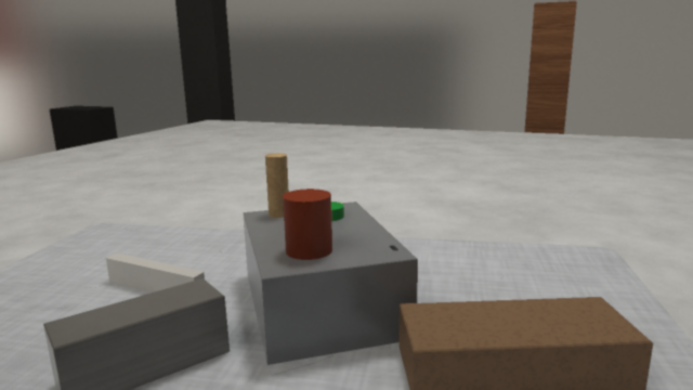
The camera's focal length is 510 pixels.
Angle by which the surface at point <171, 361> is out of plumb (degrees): 0°
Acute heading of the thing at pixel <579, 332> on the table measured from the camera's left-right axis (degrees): 2°
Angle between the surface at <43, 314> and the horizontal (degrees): 0°
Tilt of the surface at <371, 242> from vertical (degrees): 90°
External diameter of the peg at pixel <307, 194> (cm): 3 centimeters
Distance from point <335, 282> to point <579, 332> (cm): 14 centimeters
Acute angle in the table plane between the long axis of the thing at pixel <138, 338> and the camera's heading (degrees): 53°
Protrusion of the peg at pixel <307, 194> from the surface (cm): 4 centimeters
